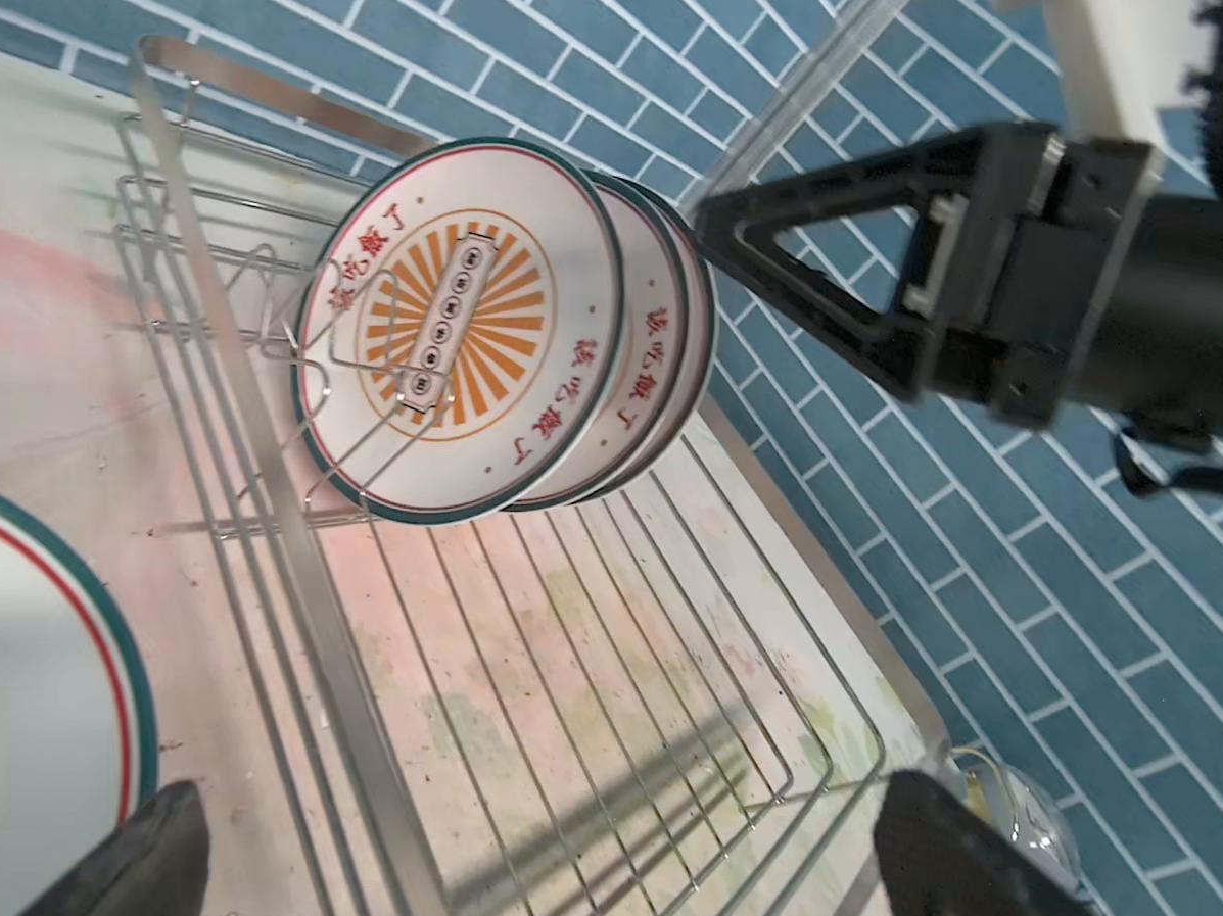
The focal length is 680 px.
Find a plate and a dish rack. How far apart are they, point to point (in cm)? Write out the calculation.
Plate: at (461, 306), depth ≈ 33.6 cm
Dish rack: at (577, 736), depth ≈ 35.0 cm
Difference in the image plane ≈ 21.0 cm
Depth difference = 35.0 - 33.6 = 1.4 cm
Distance = √(difference in the image plane² + depth difference²) = √(21.0² + 1.4²) = 21.0 cm
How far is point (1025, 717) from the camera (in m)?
0.62
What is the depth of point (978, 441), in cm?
65.6
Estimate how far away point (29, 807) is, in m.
0.20
